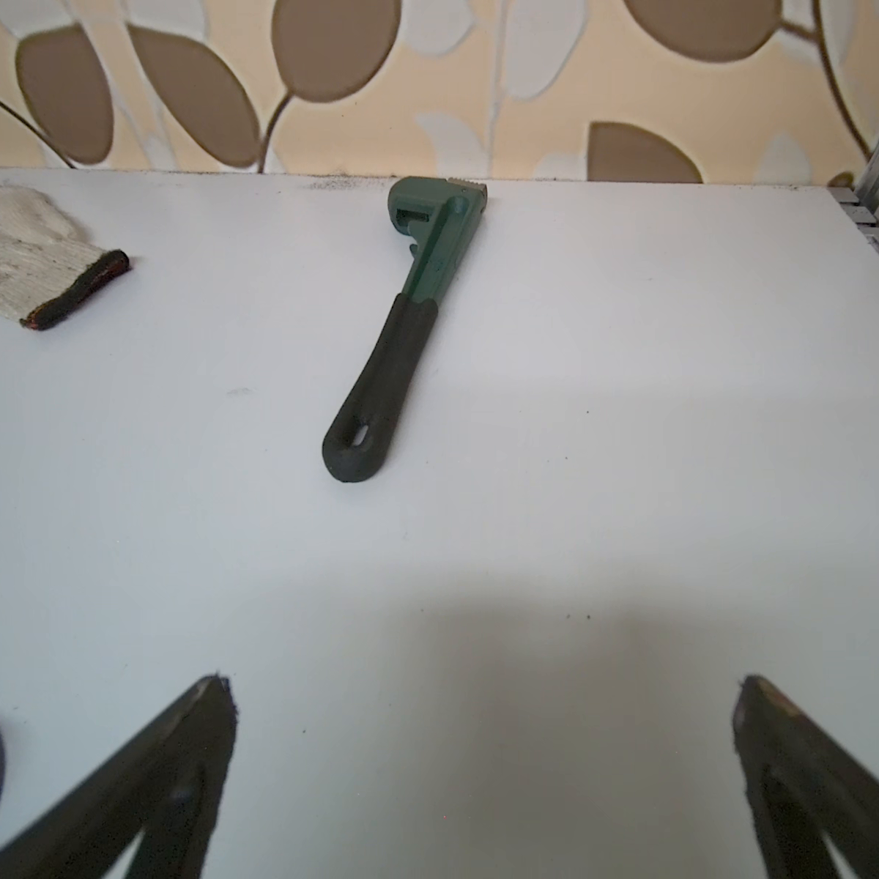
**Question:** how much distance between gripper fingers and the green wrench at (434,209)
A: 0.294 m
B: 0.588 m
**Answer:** A: 0.294 m

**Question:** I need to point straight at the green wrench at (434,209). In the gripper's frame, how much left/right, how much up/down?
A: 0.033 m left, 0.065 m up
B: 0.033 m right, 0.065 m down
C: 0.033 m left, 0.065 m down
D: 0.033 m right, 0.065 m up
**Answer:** A: 0.033 m left, 0.065 m up

